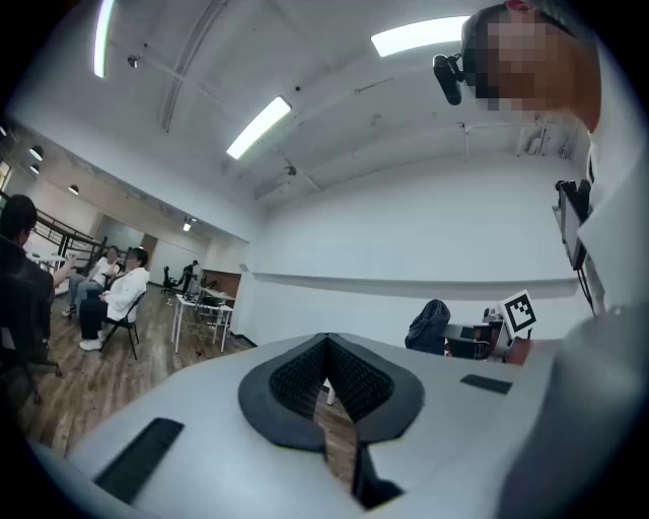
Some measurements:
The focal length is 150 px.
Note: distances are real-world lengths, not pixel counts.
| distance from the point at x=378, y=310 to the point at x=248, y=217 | 128.5 in. |
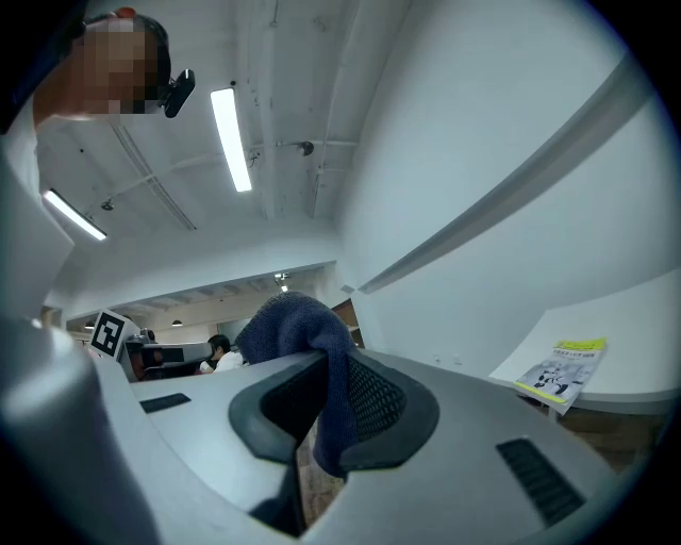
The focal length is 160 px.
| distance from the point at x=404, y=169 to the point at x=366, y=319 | 91.0 in. |
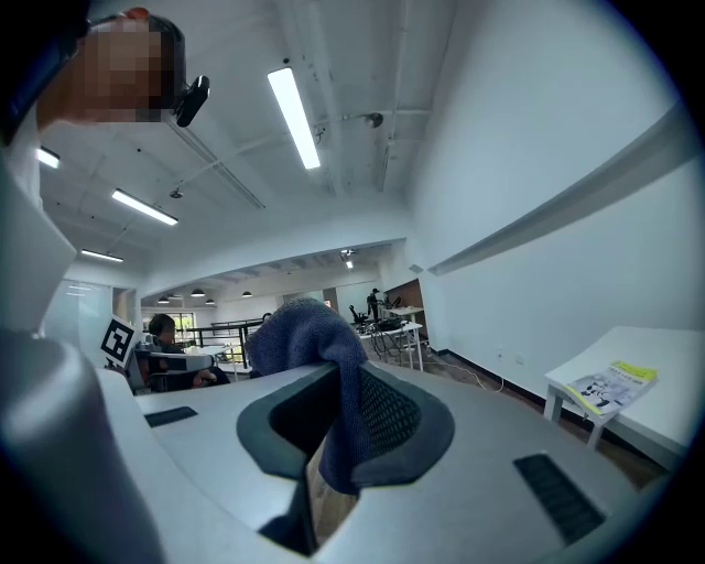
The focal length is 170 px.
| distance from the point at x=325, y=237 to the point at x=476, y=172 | 97.1 in. |
